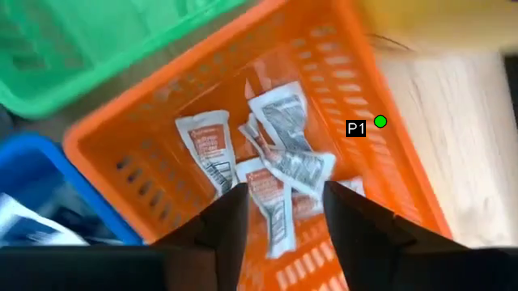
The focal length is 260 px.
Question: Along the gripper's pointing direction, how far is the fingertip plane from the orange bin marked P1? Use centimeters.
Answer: about 1.5 centimetres

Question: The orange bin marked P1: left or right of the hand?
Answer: right

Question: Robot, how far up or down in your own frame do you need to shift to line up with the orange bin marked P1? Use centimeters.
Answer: 2.6 centimetres up

